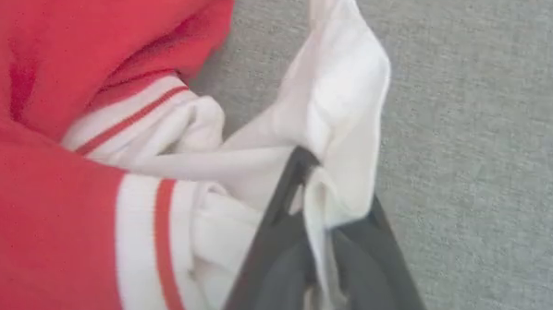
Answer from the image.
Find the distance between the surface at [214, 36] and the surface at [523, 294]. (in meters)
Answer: 0.160 meters.
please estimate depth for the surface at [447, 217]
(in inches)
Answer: 7.0 inches.
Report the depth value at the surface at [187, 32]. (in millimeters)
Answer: 193 millimeters.
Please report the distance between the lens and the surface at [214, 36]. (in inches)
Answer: 7.7 inches.
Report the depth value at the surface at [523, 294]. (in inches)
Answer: 6.6 inches.
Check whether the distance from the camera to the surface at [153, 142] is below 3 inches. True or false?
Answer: False.
